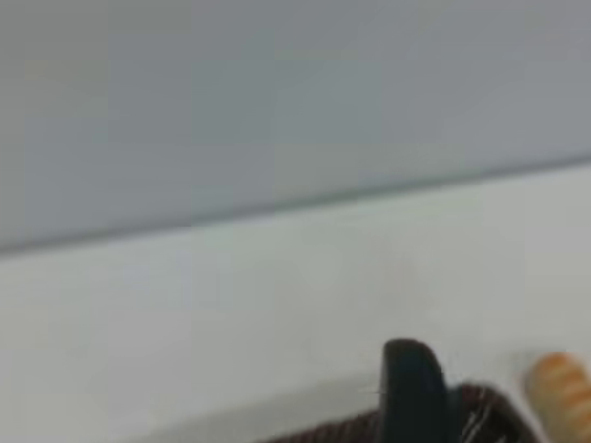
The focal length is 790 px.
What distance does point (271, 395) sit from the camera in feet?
2.244

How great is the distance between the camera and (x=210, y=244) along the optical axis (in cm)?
76.8

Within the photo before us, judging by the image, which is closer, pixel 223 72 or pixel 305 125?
pixel 223 72

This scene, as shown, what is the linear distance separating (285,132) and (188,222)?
0.144 meters

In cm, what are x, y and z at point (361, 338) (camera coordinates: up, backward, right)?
(-10.9, -74.3, 6.1)

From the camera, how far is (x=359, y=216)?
0.837 meters

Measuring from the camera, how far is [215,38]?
0.575 meters

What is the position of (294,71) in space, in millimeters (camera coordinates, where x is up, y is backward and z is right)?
(120, -636, -1)

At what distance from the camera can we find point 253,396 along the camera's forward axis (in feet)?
2.227

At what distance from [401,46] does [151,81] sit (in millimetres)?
209

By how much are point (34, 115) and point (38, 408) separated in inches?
9.00

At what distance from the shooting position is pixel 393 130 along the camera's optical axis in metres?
0.762

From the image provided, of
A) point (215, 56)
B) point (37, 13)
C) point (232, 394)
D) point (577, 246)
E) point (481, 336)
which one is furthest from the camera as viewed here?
point (577, 246)

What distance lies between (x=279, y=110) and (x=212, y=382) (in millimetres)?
238

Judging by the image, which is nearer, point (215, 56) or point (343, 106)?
point (215, 56)

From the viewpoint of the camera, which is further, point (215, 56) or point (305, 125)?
point (305, 125)

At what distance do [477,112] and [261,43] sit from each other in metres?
0.280

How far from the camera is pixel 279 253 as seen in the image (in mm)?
781

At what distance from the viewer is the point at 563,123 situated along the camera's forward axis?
34.01 inches

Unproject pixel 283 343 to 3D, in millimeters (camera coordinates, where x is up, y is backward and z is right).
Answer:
(-110, -719, -11)

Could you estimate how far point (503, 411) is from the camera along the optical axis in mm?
620

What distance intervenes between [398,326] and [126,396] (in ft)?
0.866

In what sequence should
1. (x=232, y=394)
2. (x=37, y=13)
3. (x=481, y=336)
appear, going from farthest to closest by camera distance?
1. (x=481, y=336)
2. (x=232, y=394)
3. (x=37, y=13)
